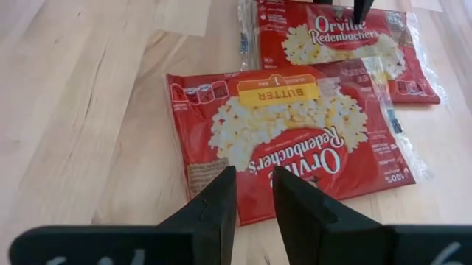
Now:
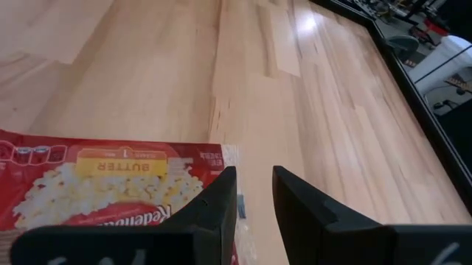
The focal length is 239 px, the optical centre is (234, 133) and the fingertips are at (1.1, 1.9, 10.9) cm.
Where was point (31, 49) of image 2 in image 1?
[165, 27]
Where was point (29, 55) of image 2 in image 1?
[166, 33]
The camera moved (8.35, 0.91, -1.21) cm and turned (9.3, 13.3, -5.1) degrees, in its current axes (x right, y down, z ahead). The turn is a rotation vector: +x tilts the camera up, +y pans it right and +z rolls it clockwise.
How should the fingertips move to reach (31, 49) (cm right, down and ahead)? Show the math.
Same point in image 1: (165, 27)
Lens distortion: small
Corrected for the turn = (165, 27) rotated by (-9.3, -13.3, 5.1) degrees = (115, 55)
Parallax in x = 115 - 31 = 84 px
Pixels from centre = 115 - 234 = -119 px
Depth = (focal length × move right - pixels from centre × move ahead) / parallax = (239 × 8.35 - (-119) × (-1.21)) / 84 = (1995.65 - 143.99) / 84 = 1851.66 / 84 = 22.0 cm
Right of the camera ≈ -19.0 cm
Down from the camera ≈ -7.9 cm
Offset = (right, down, depth) - fingertips = (-19.0, -7.9, 22.0) - (1.1, 1.9, 10.9) = (-20.1, -9.8, 11.1) cm
Between the fingers? no
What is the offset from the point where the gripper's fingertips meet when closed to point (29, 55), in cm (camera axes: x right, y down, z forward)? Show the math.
Same point in image 1: (166, 33)
Lens distortion: small
Corrected for the turn = (166, 33) rotated by (-9.3, -13.3, 5.1) degrees = (115, 61)
Parallax in x = 115 - 29 = 86 px
Pixels from centre = 115 - 234 = -119 px
Depth = (focal length × move right - pixels from centre × move ahead) / parallax = (239 × 8.35 - (-119) × (-1.21)) / 86 = (1995.65 - 143.99) / 86 = 1851.66 / 86 = 21.5 cm
Right of the camera ≈ -18.7 cm
Down from the camera ≈ -7.2 cm
Offset = (right, down, depth) - fingertips = (-18.7, -7.2, 21.5) - (1.1, 1.9, 10.9) = (-19.8, -9.1, 10.6) cm
Between the fingers? no
